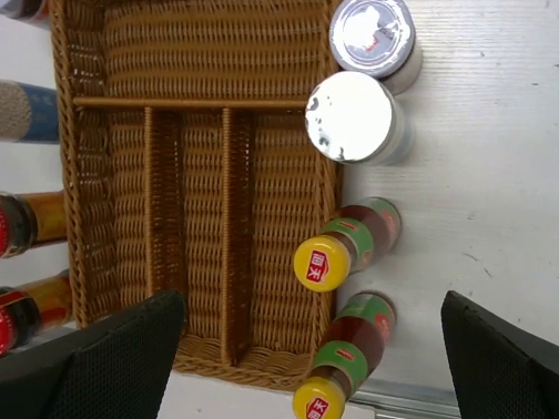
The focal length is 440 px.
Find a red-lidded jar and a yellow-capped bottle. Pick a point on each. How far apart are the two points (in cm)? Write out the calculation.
Red-lidded jar: pixel (17, 223), depth ≈ 41.0 cm
Yellow-capped bottle: pixel (363, 233), depth ≈ 30.0 cm
Offset across the image ≈ 32.2 cm
Depth offset = 41.0 − 30.0 = 11.0 cm
Distance = √(offset across the image² + depth offset²) = √(32.2² + 11.0²) = 34.0 cm
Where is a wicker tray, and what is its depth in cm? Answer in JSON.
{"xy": [197, 179], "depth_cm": 47.2}
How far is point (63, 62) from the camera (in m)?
0.429
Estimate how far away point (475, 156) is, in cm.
39.7
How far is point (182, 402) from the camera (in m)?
0.537
